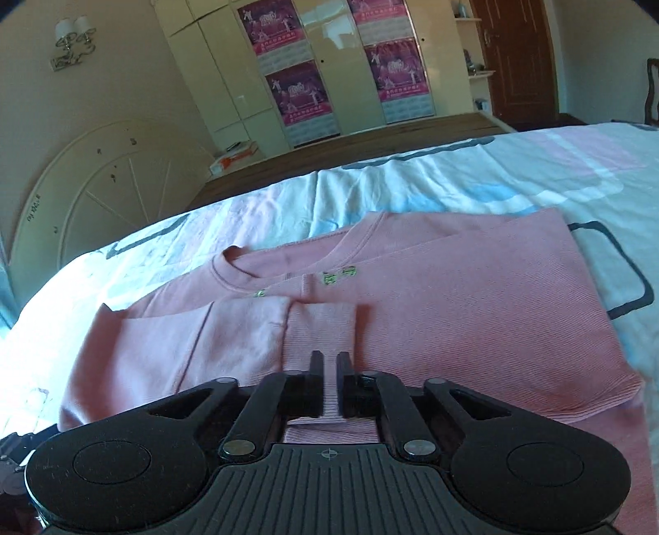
In this image, which is closer: the spot at pixel (x=330, y=147) or the ribbed sleeve cuff at (x=319, y=329)? Answer in JSON. Answer: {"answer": "ribbed sleeve cuff at (x=319, y=329)"}
Could you estimate how far the spot at pixel (x=175, y=222) is from the camera? Measure in metres. No need to be exact. Answer in JSON. Answer: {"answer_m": 0.5}
How far back is the spot at pixel (x=496, y=91) relative to the spot at pixel (x=319, y=166), as seen by the camera? Measure in metres. No need to be exact. Answer in JSON. Answer: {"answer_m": 0.6}
Range to the spot at pixel (x=176, y=61)? Measure in metres. No need to be exact. Answer in JSON. Answer: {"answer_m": 1.7}
Give me the depth of the spot at pixel (x=225, y=154). Measure in metres. No need to be exact. Answer in JSON. Answer: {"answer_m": 2.1}
